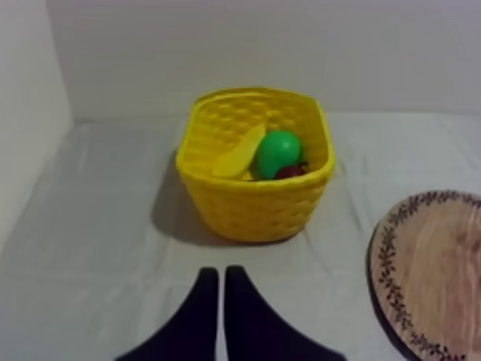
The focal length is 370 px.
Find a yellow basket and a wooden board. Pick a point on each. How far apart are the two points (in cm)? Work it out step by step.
Yellow basket: pixel (253, 210), depth ≈ 42.1 cm
Wooden board: pixel (450, 259), depth ≈ 40.2 cm
Difference in the image plane ≈ 27.0 cm
Depth difference = 42.1 - 40.2 = 1.9 cm
Distance = √(difference in the image plane² + depth difference²) = √(27.0² + 1.9²) = 27.1 cm
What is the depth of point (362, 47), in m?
0.648
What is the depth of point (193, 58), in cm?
68.8
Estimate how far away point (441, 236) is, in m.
0.434
